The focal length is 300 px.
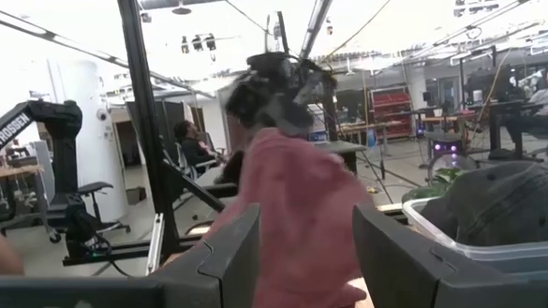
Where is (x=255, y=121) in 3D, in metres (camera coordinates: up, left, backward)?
(0.041, 0.023, -0.386)

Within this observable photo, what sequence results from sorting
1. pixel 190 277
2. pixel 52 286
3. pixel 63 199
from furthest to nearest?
1. pixel 63 199
2. pixel 190 277
3. pixel 52 286

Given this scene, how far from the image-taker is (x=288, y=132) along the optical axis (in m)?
0.360

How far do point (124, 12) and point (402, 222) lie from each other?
2.648 ft

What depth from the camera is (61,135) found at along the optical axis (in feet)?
2.424

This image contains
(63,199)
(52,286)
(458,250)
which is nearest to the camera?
(52,286)

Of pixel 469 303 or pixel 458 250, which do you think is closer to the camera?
pixel 469 303

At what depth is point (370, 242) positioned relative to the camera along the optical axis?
0.288ft

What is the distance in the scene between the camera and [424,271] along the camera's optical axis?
0.061m

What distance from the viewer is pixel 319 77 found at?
1.297 feet

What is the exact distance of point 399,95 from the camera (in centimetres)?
471.6

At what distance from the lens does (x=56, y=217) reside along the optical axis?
732mm

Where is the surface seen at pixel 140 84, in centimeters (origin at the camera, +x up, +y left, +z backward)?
(15.9, 30.6, -70.8)

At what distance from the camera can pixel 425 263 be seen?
0.205ft

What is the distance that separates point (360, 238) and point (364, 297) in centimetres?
41.0

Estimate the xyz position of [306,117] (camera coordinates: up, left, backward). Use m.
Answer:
(0.046, -0.042, -0.389)

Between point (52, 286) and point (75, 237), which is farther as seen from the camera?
point (75, 237)

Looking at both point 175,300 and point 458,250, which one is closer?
point 175,300

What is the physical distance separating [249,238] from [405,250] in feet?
0.127

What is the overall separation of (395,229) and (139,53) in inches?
29.64

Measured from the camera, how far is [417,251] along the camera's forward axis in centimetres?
6.8

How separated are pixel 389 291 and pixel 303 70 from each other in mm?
348

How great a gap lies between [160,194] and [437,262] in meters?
0.749
